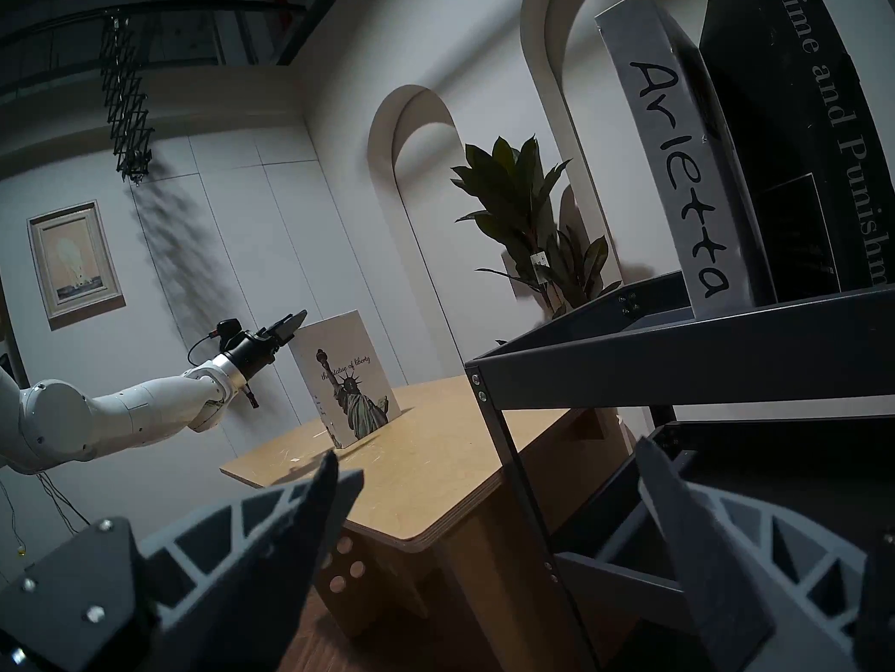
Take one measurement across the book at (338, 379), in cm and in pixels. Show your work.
Actual size ≈ 17.4 cm
Edge pixels: (310, 392), (379, 362)
Size in the image = √((379 − 310)² + (392 − 362)²) = 75 px
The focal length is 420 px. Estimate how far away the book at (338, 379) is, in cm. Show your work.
Distance from the camera = focal length × actual size ÷ size in the image = 420 × 17.4 ÷ 75 = 97.4 cm
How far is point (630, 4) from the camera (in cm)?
22.9
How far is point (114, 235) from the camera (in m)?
1.842
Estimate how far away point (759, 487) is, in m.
0.537
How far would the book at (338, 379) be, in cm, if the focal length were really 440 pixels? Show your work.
Distance from the camera = focal length × actual size ÷ size in the image = 440 × 17.4 ÷ 75 = 102.1 cm
